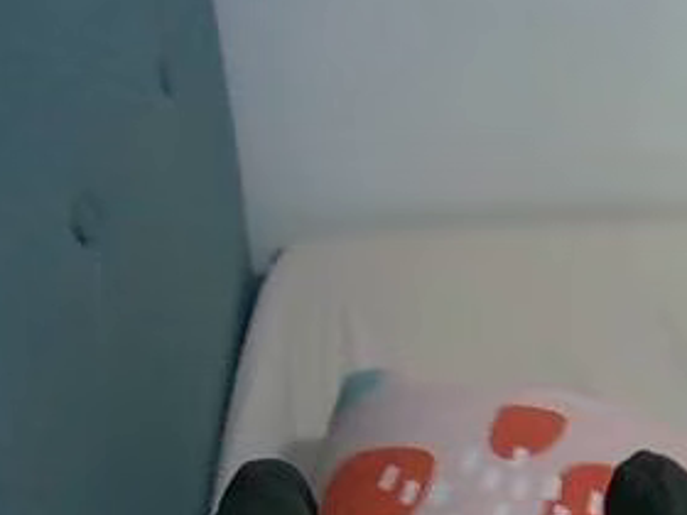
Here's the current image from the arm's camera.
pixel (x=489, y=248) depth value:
919 millimetres
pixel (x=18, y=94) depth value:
398 millimetres
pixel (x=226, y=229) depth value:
844 millimetres
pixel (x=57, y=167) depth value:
437 millimetres
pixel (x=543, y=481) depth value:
460 millimetres
